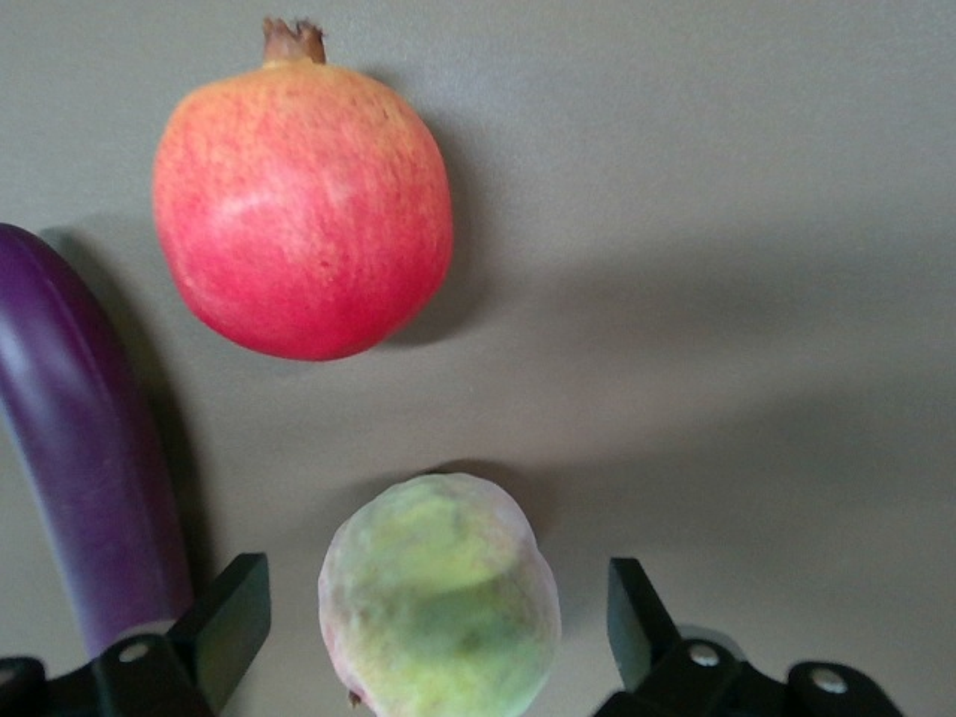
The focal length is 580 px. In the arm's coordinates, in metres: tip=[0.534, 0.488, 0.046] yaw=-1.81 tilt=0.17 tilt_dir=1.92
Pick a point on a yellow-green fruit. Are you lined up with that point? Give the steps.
Yellow-green fruit: pixel (436, 590)
Going straight down, the gripper lands at: (443, 571)
Error right in the image ≈ 0.000 m
Error up in the image ≈ 0.000 m
Image right, in the arm's axes = (cos(yaw), sin(yaw)) = (cos(-1.81), sin(-1.81)) = (-0.237, -0.972)
Image up, in the arm's axes = (-sin(yaw), cos(yaw)) = (0.972, -0.237)
Move = error right × image right + error up × image up = 0.000 × (-0.237, -0.972) + 0.000 × (0.972, -0.237) = (0.000, 0.000) m
Goal = tip + move = (0.534, 0.488) + (0.000, 0.000) = (0.534, 0.488) m
Distance to move = √(0.000² + 0.000²) = 0.000 m
Lined up (within 0.02 m)? 0.000 < 0.02, so yes
